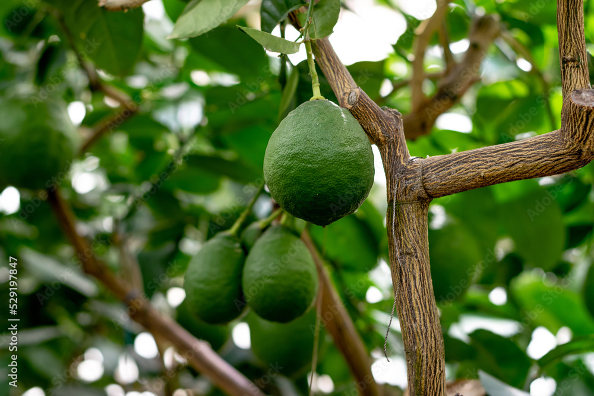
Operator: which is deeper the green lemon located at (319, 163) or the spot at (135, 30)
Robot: the spot at (135, 30)
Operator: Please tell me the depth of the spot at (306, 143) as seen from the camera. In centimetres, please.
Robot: approximately 45 cm
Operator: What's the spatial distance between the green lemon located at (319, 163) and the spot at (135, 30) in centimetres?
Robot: approximately 31 cm
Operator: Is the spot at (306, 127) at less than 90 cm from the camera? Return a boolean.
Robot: true
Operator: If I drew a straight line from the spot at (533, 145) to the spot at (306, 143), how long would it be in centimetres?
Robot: approximately 15 cm
